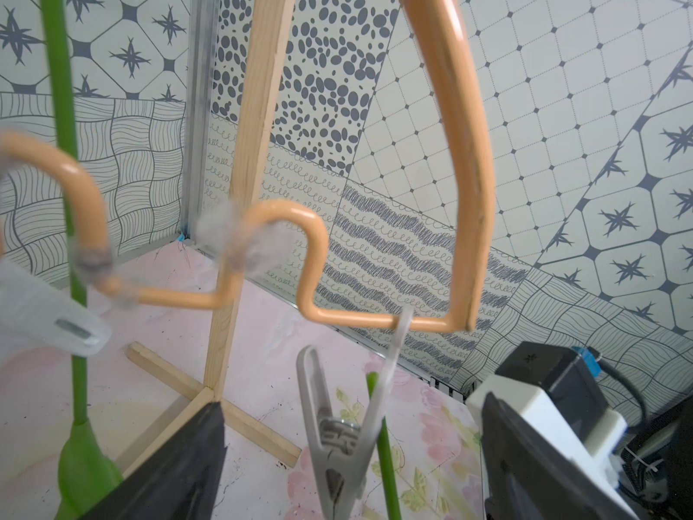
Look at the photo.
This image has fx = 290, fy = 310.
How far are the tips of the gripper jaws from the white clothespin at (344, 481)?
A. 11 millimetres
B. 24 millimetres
B
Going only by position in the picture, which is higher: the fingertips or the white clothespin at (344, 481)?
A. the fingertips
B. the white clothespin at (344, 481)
A
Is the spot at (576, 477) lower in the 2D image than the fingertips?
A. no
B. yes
B
